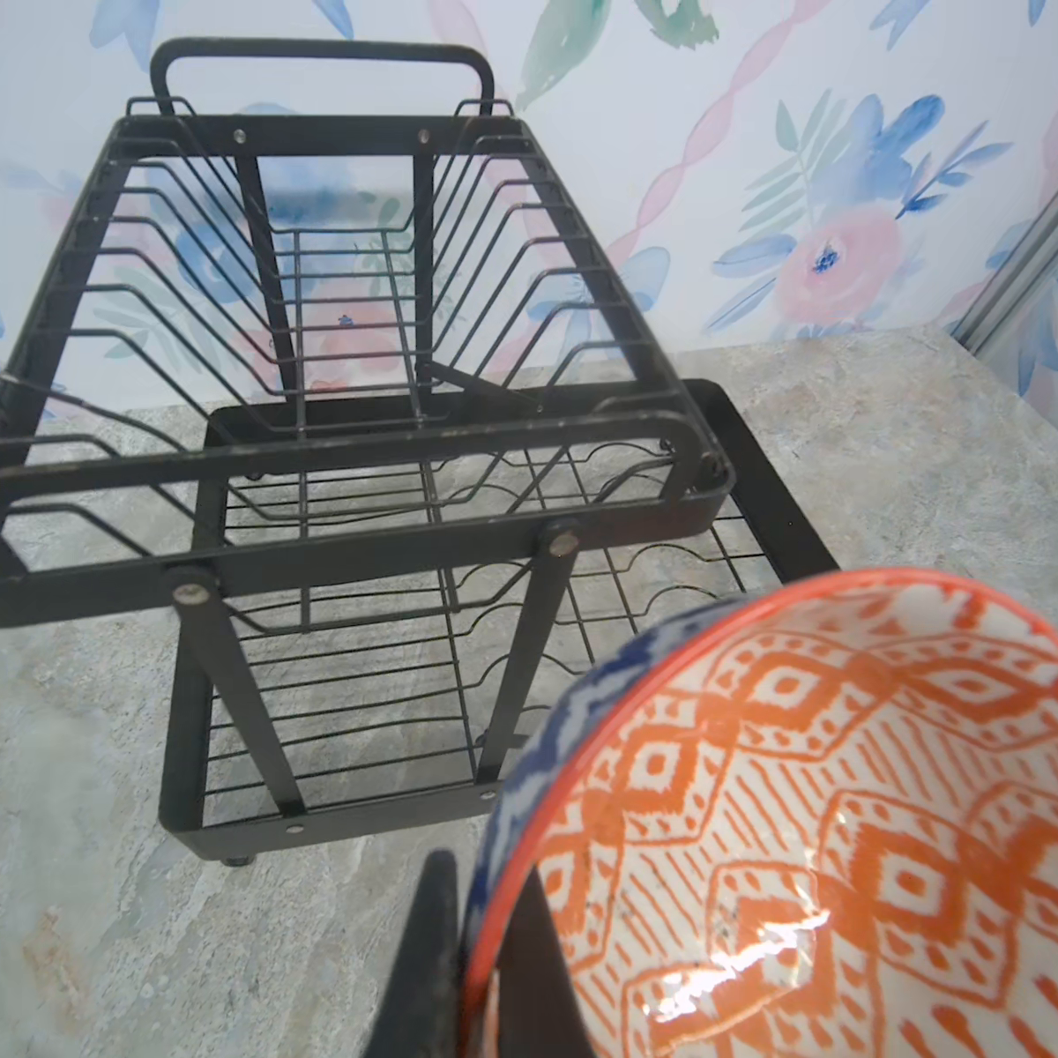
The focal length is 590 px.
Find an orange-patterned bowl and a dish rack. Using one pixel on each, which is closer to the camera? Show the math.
Orange-patterned bowl: pixel (837, 843), depth ≈ 13.1 cm
Dish rack: pixel (408, 548), depth ≈ 15.7 cm
Compare the depths: 13.1 < 15.7
Closer to the camera: orange-patterned bowl
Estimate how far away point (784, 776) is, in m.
0.131
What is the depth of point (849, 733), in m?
0.127
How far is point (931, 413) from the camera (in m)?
0.609
